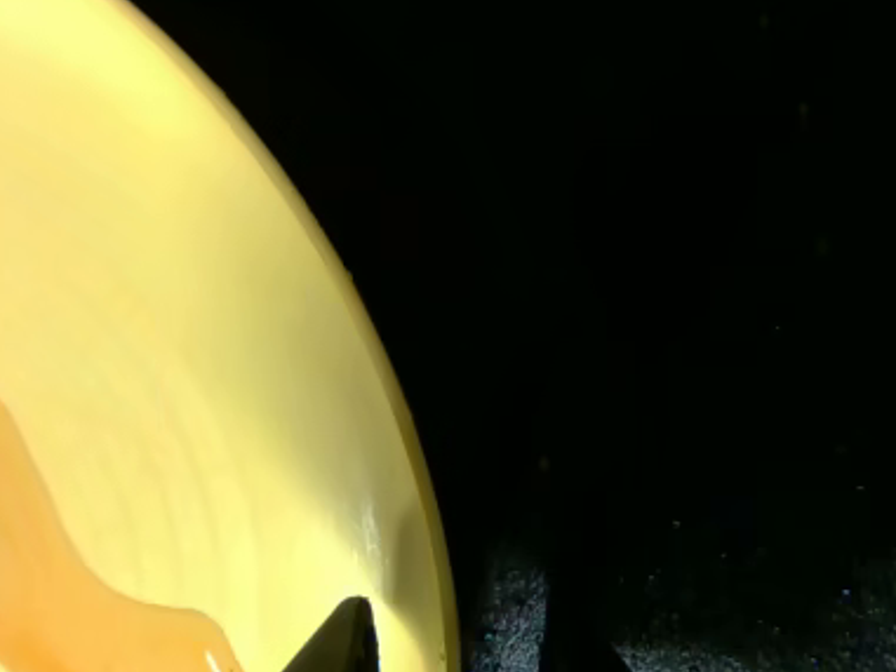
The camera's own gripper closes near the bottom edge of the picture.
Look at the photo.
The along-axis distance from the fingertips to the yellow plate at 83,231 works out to 3.3cm.
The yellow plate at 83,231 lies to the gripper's left.
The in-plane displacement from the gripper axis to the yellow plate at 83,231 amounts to 5.1cm left and 4.7cm up.
